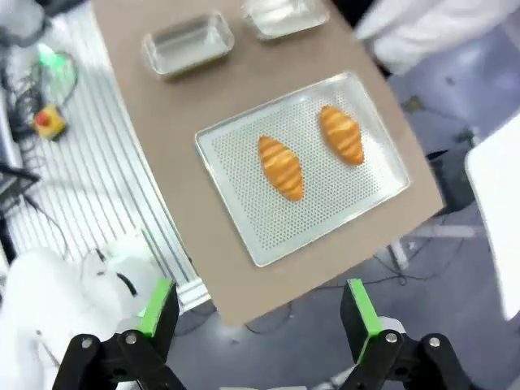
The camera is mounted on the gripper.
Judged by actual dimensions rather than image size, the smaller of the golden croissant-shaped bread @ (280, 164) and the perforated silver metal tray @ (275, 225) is the golden croissant-shaped bread.
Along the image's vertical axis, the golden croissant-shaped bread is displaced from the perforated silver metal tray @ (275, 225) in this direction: up.
